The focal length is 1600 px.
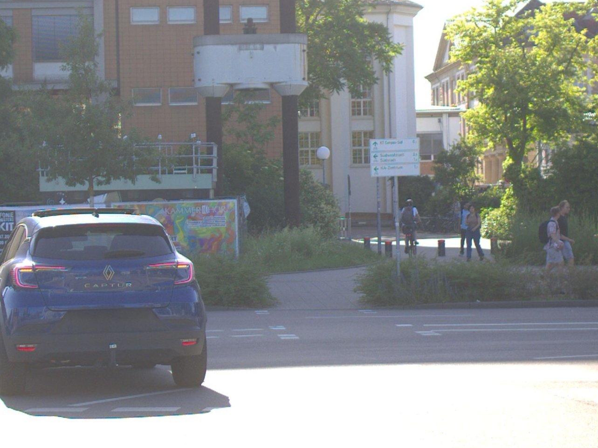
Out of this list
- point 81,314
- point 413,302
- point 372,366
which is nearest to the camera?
point 81,314

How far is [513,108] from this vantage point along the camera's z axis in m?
70.1

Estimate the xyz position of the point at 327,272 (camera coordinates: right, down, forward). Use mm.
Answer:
(725, 1230, 40876)

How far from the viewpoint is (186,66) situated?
71.1 meters

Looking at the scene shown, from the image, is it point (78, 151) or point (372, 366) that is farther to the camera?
point (78, 151)

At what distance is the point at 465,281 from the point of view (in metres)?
32.2

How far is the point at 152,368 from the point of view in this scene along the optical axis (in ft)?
45.5

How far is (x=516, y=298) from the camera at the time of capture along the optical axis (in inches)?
1253

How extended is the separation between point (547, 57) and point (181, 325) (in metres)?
56.5

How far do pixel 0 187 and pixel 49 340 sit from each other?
38.9 meters

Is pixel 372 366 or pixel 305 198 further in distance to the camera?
pixel 305 198

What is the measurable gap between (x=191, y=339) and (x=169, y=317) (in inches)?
10.4

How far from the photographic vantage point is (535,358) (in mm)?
16996

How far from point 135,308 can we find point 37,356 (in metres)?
0.89

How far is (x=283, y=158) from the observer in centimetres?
6016

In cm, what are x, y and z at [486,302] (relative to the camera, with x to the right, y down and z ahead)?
(366, 153, 3141)

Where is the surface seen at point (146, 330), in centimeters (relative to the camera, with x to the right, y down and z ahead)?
(-124, 86, 1290)

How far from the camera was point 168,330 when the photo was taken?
42.6 ft

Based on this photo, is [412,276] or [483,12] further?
[483,12]

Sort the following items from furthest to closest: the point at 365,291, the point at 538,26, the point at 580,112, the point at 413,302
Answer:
the point at 580,112 > the point at 538,26 > the point at 365,291 > the point at 413,302

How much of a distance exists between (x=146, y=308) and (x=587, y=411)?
3.64m

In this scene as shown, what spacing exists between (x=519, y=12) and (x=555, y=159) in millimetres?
6869

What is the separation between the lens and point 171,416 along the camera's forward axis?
1183cm
